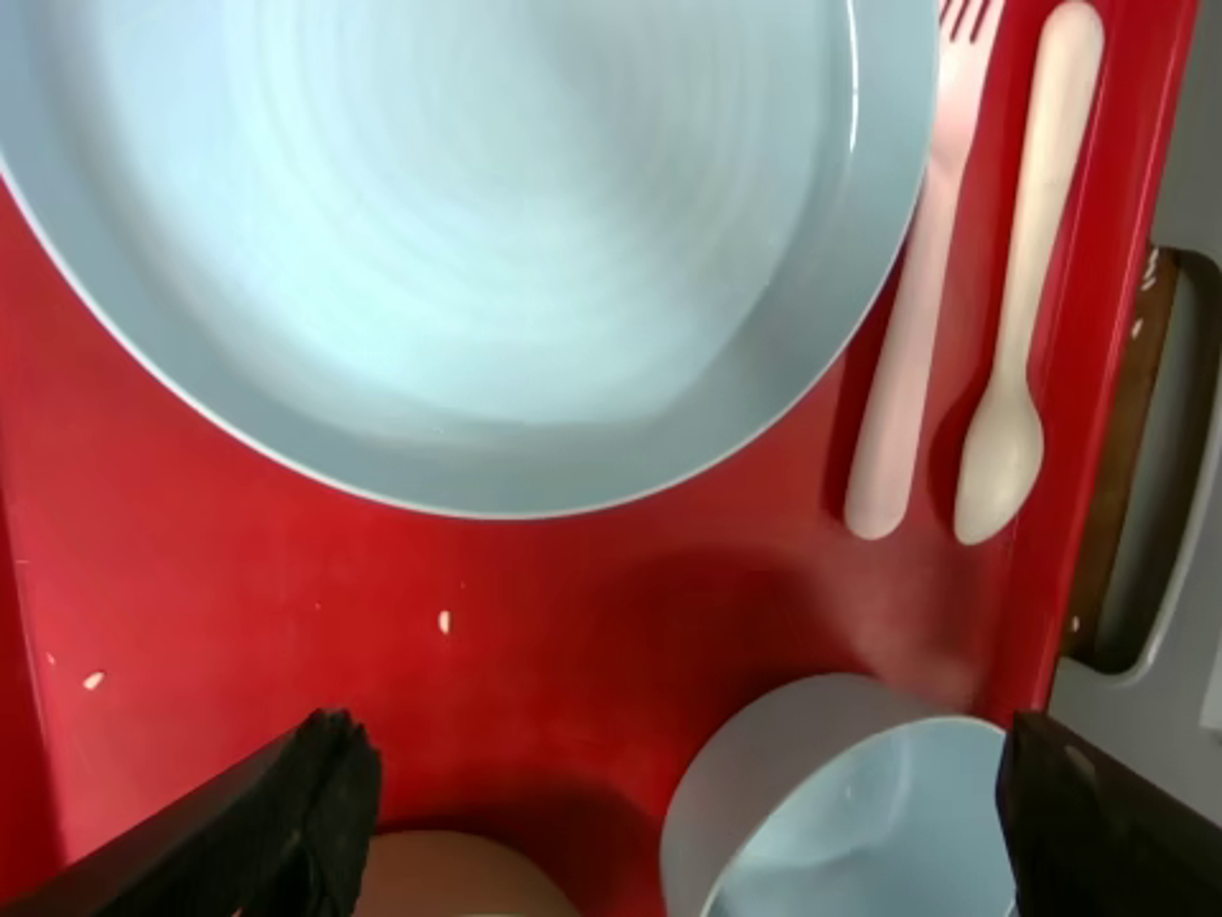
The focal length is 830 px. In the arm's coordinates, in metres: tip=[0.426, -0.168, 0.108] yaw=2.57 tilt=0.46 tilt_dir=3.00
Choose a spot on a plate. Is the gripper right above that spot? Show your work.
Plate: at (383, 230)
Spot straight below the gripper: (503, 505)
Offset right in the image ≈ -0.019 m
Offset up in the image ≈ 0.058 m
Image right, in the arm's axes = (cos(yaw), sin(yaw)) = (cos(2.57), sin(2.57)) = (-0.841, 0.541)
Image up, in the arm's axes = (-sin(yaw), cos(yaw)) = (-0.541, -0.841)
Move = offset right · image right + offset up · image up = -0.019 · (-0.841, 0.541) + 0.058 · (-0.541, -0.841) = (-0.015, -0.059) m
New position = tip + move = (0.426, -0.168) + (-0.015, -0.059) = (0.411, -0.227) m
Distance to move = √((-0.015)² + (-0.059)²) = 0.061 m
Lined up (within 0.02 m)? 0.061 ≥ 0.02, so no
